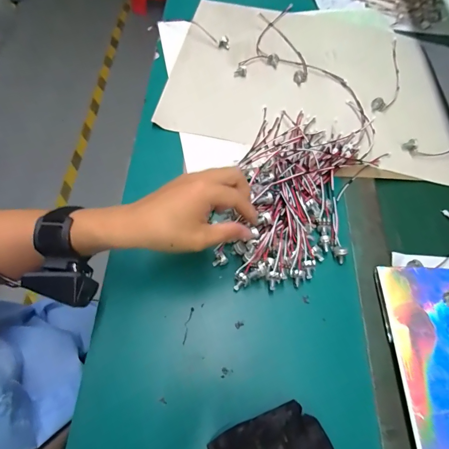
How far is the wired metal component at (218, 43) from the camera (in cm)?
58.7
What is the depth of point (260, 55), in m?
0.580
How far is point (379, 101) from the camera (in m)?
0.553
